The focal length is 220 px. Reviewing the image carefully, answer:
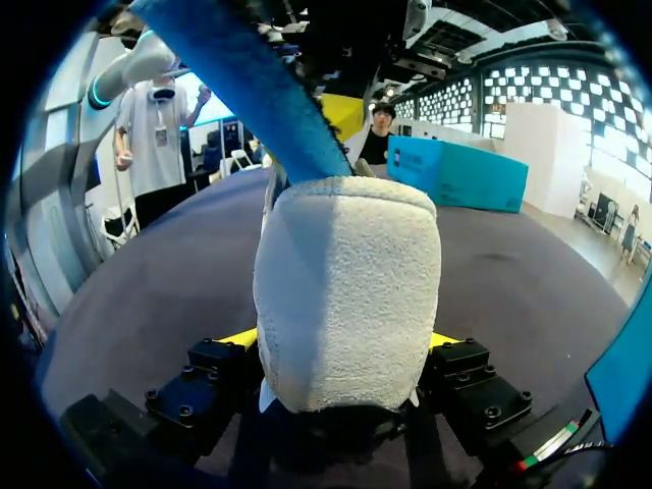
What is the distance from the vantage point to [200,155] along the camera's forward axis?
104.18 inches

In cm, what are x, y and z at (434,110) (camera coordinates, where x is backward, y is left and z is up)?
(-534.9, -303.9, 450.5)

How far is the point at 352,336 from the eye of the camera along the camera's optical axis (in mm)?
55

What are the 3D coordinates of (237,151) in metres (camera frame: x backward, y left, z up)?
(-3.202, 1.809, 1.755)

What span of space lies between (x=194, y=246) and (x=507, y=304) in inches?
15.78

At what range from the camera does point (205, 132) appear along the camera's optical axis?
276.9 cm

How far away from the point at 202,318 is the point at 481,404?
7.74 inches

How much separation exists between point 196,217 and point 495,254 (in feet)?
1.757

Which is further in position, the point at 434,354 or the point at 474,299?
the point at 474,299

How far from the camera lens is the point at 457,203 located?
0.411 metres

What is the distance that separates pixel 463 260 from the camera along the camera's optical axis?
9.22 inches

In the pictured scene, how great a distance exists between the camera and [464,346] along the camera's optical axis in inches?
2.70

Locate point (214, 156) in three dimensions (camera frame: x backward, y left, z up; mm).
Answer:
(-2360, 1713, 1282)

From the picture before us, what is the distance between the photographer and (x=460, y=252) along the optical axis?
251mm

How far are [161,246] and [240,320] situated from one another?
249mm

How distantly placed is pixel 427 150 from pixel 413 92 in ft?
25.125

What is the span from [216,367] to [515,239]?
1.412 feet

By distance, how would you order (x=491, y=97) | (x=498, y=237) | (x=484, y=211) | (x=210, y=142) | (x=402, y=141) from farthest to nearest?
1. (x=491, y=97)
2. (x=210, y=142)
3. (x=402, y=141)
4. (x=484, y=211)
5. (x=498, y=237)

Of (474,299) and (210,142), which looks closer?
(474,299)

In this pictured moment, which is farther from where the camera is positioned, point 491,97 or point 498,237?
point 491,97

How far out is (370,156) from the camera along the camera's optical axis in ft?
5.206

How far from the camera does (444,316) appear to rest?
0.527 ft

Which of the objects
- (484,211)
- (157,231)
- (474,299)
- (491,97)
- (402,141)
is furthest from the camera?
(491,97)
